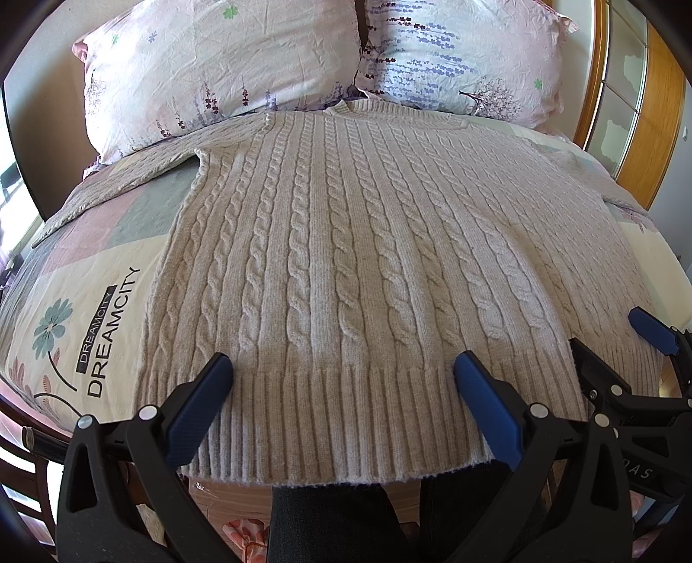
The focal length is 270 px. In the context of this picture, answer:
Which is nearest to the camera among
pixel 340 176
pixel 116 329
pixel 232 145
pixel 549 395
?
pixel 549 395

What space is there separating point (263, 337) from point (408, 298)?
0.07m

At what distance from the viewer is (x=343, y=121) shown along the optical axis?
0.32m

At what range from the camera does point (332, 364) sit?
0.11 m

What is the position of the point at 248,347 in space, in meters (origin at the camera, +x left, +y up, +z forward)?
(0.045, -0.029, 0.118)

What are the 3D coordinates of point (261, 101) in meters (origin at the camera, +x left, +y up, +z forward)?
(0.131, 0.287, 0.334)

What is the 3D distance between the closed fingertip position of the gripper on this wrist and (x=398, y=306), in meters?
0.04

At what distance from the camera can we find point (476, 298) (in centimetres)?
13.3

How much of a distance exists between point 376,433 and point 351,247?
10.2 centimetres

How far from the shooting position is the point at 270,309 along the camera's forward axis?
13.0 centimetres

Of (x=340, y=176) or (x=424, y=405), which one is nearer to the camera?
(x=424, y=405)

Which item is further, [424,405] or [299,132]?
[299,132]

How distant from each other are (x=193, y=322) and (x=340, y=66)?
1.413 feet

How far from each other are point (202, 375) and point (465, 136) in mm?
387

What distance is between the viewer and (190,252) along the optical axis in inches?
6.11

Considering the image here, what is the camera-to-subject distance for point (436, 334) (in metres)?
0.12

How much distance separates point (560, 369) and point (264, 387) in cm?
14.8

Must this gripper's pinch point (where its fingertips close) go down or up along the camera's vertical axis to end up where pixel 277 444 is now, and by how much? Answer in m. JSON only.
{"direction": "down", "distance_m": 0.029}

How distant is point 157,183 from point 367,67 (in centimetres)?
38.7

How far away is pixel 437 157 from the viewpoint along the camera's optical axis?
246mm

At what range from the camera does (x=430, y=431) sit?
94 millimetres

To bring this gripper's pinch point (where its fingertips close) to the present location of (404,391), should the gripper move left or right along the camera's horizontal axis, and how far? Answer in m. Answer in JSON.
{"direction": "right", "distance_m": 0.025}

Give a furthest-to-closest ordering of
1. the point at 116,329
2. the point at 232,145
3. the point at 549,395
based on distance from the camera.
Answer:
the point at 232,145, the point at 116,329, the point at 549,395

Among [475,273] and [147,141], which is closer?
[475,273]

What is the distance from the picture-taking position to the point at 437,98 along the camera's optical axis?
1.214 feet

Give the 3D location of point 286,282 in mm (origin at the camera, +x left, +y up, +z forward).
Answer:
(31, 1, 141)

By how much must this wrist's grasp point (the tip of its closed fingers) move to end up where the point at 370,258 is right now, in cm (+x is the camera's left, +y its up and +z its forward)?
(-1.4, 5.0, 2.1)
